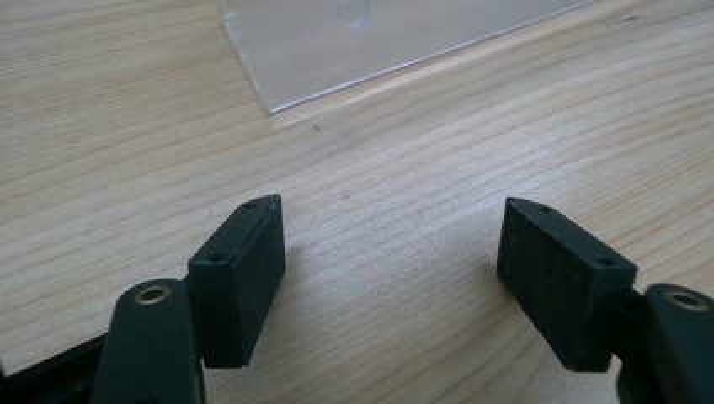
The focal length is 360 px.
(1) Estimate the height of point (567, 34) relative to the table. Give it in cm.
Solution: ~0.0 centimetres.
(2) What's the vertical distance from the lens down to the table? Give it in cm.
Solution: ~10.3 centimetres.
